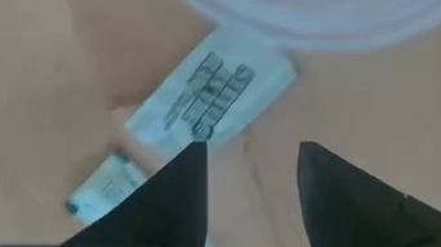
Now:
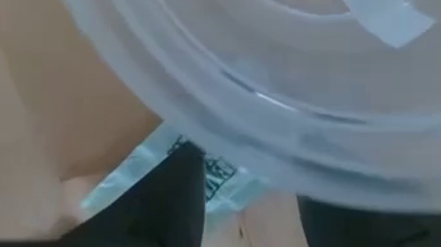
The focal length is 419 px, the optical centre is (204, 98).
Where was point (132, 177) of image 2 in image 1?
[162, 105]
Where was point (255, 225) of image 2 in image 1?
[256, 142]
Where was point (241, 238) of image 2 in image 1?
[245, 153]
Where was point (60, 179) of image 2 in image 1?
[110, 109]
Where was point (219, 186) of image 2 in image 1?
[226, 109]
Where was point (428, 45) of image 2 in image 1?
out of view
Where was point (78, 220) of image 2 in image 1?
[123, 140]
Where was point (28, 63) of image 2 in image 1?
[89, 20]
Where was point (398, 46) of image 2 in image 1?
out of view
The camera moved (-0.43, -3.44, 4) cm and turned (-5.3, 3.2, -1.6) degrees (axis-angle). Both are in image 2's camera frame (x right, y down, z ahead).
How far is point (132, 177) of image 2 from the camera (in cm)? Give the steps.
In image 1: (162, 105)
Lens distortion: small
Corrected for the turn = (162, 105) rotated by (5.3, -3.2, 1.6) degrees = (138, 65)
Shift in y = 65 − 177 = -112 px
Pixels from centre = 65 − 98 = -33 px
Depth = (focal length × move down − pixels from centre × move ahead) ÷ shift = (419 × (-3.44) − (-33) × 4) ÷ (-112) = (-1441.36 − (-132)) ÷ (-112) = -1309.36 ÷ (-112) = 11.7 cm
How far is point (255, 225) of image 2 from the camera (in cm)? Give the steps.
In image 1: (256, 142)
Lens distortion: small
Corrected for the turn = (256, 142) rotated by (5.3, -3.2, 1.6) degrees = (231, 104)
Shift in y = 104 − 225 = -121 px
Pixels from centre = 104 − 98 = 6 px
Depth = (focal length × move down − pixels from centre × move ahead) ÷ shift = (419 × (-3.44) − 6 × 4) ÷ (-121) = (-1441.36 − 24) ÷ (-121) = -1465.36 ÷ (-121) = 12.1 cm
